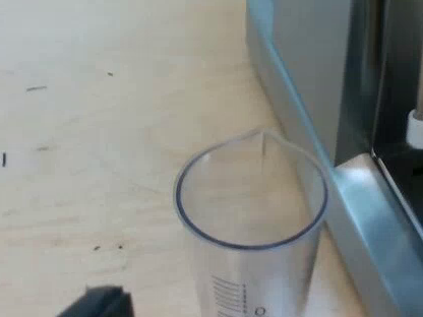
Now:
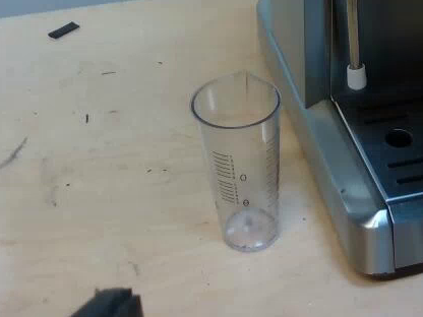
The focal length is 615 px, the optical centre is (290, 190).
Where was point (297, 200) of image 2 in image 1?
[319, 299]
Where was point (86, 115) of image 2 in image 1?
[3, 154]
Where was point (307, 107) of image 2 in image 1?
[337, 165]
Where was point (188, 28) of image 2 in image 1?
[148, 25]
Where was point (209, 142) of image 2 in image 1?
[208, 266]
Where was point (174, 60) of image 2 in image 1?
[130, 71]
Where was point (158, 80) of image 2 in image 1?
[107, 101]
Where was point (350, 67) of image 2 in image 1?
[414, 116]
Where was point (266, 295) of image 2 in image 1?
out of view
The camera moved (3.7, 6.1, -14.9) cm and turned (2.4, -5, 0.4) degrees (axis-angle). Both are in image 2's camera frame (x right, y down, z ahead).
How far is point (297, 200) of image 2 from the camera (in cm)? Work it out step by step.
Match in image 1: (319, 299)
Lens distortion: small
With the camera's turn undone = (319, 299) rotated by (-2.4, 5, -0.4) degrees = (374, 326)
Parallax in y = 326 - 200 = 126 px
Pixels from centre = 326 - 190 = 136 px
Depth = (focal length * move down - pixels from centre * move ahead) / parallax = (615 * 6.1 - 136 * (-14.9)) / 126 = (3751.5 - (-2026.4)) / 126 = 5777.9 / 126 = 45.9 cm
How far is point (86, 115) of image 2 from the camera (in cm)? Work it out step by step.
Match in image 1: (3, 154)
Lens distortion: small
With the camera's turn undone = (3, 154) rotated by (-2.4, 5, -0.4) degrees = (66, 182)
Parallax in y = 182 - 115 = 67 px
Pixels from centre = 182 - 190 = -8 px
Depth = (focal length * move down - pixels from centre * move ahead) / parallax = (615 * 6.1 - (-8) * (-14.9)) / 67 = (3751.5 - 119.2) / 67 = 3632.3 / 67 = 54.2 cm
